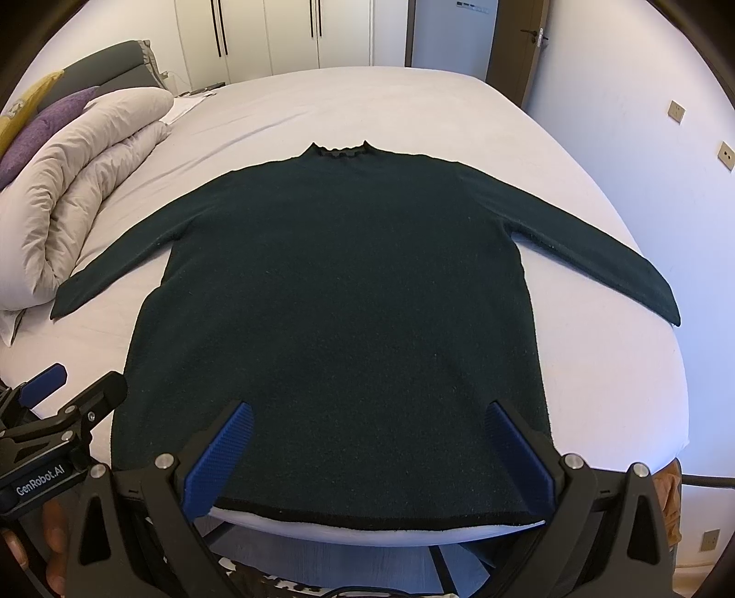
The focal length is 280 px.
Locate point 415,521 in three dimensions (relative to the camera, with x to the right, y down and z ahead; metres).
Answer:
(0.034, 0.146, 0.164)

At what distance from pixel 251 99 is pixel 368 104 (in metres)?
0.513

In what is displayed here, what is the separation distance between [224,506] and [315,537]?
0.247 feet

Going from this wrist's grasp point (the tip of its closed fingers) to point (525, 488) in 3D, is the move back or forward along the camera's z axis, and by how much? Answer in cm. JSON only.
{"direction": "back", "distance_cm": 5.9}

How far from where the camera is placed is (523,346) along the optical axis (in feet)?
0.752

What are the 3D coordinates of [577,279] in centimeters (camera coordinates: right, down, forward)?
(28.2, -5.3, 30.2)

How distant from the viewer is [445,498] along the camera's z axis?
17.1 cm

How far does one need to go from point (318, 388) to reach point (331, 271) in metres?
0.121

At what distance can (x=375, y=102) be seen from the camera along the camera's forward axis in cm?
64.8

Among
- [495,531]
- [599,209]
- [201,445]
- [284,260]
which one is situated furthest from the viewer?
[599,209]

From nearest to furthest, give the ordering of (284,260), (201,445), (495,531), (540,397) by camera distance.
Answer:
(201,445)
(495,531)
(540,397)
(284,260)

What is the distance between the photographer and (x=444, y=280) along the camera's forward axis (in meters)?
0.268

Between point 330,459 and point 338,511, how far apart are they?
1.63 inches

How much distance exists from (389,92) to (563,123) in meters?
1.787

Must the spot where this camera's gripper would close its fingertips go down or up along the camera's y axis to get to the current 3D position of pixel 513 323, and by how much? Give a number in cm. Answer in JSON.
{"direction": "up", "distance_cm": 3.3}

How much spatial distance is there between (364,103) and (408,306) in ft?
2.357

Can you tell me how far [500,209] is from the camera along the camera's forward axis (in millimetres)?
346

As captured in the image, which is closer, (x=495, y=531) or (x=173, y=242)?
(x=495, y=531)

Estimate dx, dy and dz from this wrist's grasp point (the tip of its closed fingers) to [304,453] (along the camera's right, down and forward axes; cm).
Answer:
(-5.0, 6.5, 6.2)

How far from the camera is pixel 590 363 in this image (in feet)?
0.797

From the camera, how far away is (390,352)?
9.17 inches

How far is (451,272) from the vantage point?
0.274 meters

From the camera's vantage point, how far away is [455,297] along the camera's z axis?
10.16 inches

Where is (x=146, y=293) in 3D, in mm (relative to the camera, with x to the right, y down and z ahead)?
(-294, -33, 285)

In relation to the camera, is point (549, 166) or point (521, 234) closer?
point (521, 234)

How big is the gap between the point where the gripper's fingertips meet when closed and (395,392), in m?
0.091

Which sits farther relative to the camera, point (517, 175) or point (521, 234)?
point (517, 175)
